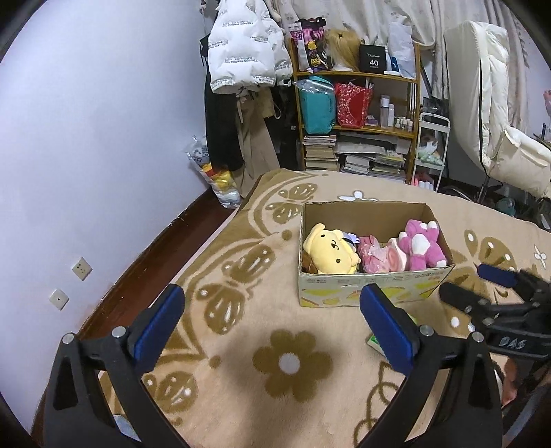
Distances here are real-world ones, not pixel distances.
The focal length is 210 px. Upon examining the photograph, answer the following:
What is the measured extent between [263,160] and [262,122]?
23.2cm

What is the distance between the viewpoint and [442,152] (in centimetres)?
87.4

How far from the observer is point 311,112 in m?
1.015

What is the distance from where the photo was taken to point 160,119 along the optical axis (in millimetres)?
933

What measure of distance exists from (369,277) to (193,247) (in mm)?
1105

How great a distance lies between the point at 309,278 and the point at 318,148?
1.069m

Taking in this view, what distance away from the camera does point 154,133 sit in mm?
923

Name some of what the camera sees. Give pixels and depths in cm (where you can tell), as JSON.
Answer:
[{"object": "cardboard box", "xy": [337, 293], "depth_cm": 28.8}, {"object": "pink bear plush", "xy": [422, 246], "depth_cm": 27.4}, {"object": "yellow dog plush", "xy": [331, 250], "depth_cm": 29.8}, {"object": "cluttered shelf", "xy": [358, 114], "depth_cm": 98.1}, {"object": "lilac wall", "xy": [86, 138]}, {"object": "white chair", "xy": [499, 121]}]

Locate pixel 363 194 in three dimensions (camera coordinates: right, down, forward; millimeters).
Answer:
(255, -84, 551)

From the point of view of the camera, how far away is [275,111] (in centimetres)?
115.5

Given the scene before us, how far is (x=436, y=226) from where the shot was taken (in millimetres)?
278

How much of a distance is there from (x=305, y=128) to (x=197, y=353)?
116.9 cm

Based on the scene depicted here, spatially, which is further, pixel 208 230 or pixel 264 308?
pixel 208 230

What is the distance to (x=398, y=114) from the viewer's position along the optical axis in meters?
1.036

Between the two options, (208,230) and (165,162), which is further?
(208,230)

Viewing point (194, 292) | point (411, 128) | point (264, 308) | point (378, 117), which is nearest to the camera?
point (264, 308)

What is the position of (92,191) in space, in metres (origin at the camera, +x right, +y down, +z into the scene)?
(-0.818, -0.153, 0.697)

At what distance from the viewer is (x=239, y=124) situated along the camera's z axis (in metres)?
1.048
